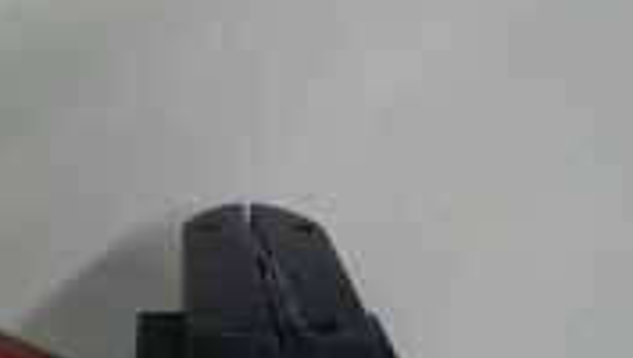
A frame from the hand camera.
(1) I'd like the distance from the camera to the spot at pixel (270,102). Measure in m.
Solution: Roughly 0.133m.
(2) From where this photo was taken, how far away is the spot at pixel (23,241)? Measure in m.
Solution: Roughly 0.108m.
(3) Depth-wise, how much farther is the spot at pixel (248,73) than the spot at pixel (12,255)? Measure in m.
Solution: Roughly 0.027m.
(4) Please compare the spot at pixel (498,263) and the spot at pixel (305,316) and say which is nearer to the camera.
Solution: The spot at pixel (305,316).
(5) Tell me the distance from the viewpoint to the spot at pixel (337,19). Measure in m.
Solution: Roughly 0.145m.
